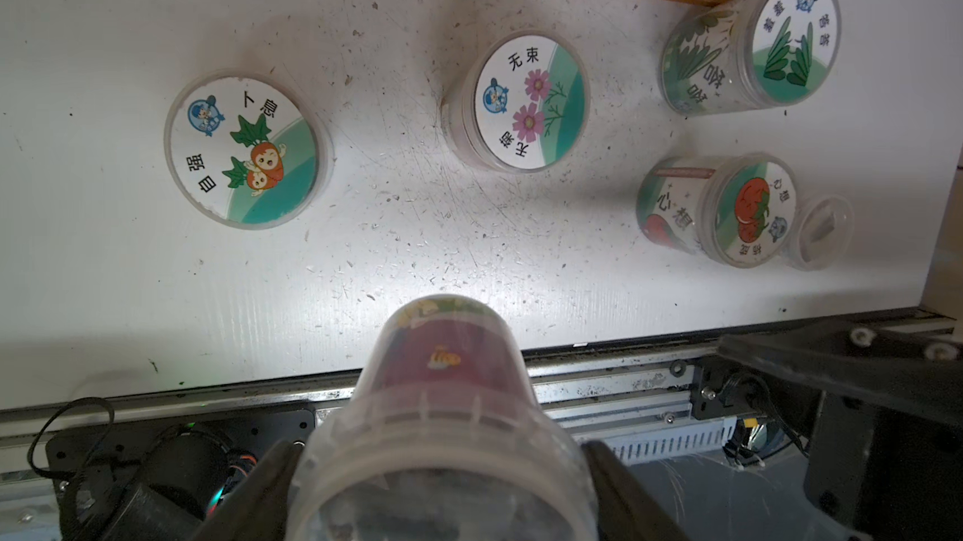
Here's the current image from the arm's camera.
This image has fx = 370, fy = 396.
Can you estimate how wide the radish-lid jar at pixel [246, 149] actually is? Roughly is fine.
8 cm

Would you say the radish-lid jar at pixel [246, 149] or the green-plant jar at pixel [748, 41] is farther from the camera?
the green-plant jar

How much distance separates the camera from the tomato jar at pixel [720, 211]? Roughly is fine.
28 cm

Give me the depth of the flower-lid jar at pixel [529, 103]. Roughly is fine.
24 cm

